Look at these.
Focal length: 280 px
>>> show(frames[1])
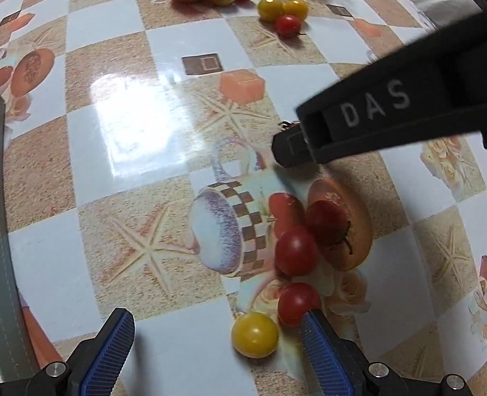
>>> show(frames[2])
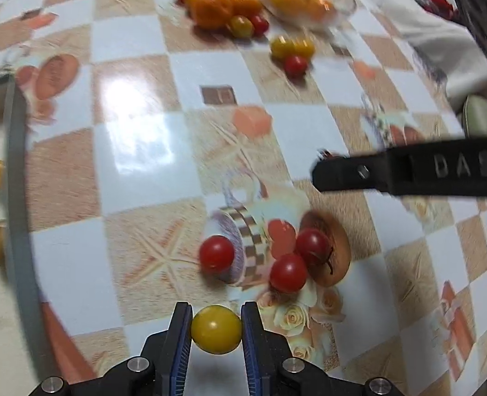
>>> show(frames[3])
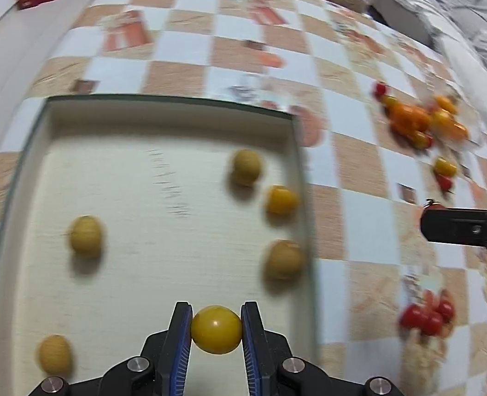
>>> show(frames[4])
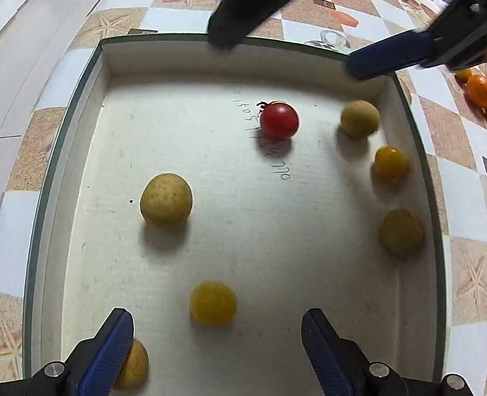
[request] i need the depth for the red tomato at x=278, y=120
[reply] 15.6 cm
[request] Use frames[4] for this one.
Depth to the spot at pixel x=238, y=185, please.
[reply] 15.8 cm
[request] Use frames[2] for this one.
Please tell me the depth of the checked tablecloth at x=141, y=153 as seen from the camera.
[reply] 17.4 cm
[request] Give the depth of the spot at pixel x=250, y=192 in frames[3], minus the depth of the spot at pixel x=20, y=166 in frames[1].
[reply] 8.6 cm
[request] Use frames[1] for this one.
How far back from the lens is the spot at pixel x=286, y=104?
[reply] 17.6 cm
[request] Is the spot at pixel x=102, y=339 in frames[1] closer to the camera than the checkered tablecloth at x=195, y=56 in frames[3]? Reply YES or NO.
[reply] YES
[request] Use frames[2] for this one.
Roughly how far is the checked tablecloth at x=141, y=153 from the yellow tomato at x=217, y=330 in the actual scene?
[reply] 12.4 cm
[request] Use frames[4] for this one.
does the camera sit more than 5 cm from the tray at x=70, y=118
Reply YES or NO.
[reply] YES
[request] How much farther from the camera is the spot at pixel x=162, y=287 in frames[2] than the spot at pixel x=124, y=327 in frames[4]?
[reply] 5.8 cm
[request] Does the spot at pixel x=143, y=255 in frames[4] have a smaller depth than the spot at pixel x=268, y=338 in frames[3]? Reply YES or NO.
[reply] NO
